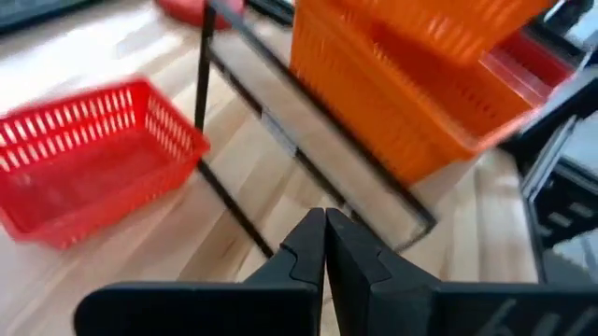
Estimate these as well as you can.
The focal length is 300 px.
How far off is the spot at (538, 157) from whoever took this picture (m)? 0.538 m
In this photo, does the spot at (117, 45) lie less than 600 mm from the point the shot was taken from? yes
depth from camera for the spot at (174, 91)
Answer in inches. 15.4 in
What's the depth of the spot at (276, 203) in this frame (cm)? 34.1 cm
